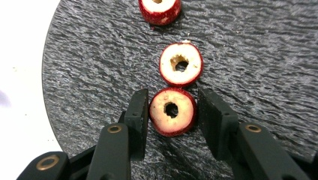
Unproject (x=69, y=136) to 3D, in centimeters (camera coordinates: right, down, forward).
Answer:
(-6.9, 3.7, 12.6)

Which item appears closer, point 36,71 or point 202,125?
point 202,125

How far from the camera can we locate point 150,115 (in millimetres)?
87

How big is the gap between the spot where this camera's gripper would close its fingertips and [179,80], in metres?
0.016

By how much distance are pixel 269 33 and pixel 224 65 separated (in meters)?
0.032

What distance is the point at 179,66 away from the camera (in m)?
0.113

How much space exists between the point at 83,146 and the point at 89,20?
0.102m

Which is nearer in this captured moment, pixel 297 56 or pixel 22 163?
pixel 297 56

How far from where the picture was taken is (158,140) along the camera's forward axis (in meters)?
0.117

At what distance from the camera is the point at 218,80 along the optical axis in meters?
0.112

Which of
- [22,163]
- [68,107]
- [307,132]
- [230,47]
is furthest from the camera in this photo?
[22,163]

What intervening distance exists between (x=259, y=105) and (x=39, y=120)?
19.1cm

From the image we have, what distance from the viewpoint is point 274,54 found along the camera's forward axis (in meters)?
0.100

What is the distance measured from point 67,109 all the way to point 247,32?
0.145 m

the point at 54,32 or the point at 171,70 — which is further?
the point at 54,32

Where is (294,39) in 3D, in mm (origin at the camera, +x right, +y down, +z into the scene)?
(81, -30, 96)

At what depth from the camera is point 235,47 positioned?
110 mm

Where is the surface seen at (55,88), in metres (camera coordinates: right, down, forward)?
(-0.084, -0.001, 0.133)

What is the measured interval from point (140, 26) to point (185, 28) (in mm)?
36

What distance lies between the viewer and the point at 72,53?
0.136m

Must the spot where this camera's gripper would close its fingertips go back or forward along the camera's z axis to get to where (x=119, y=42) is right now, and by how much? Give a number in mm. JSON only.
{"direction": "forward", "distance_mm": 21}

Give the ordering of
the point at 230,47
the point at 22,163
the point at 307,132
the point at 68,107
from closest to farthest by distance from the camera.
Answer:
the point at 307,132, the point at 230,47, the point at 68,107, the point at 22,163

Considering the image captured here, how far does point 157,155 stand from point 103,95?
0.204 feet

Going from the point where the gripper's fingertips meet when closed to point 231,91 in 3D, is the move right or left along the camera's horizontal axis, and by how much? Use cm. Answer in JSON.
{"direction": "right", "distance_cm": 3.9}

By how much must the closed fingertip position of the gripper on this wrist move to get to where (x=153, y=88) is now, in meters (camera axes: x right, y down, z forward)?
(-0.013, -0.007, 0.011)

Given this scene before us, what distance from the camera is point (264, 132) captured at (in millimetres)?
61

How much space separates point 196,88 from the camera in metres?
0.115
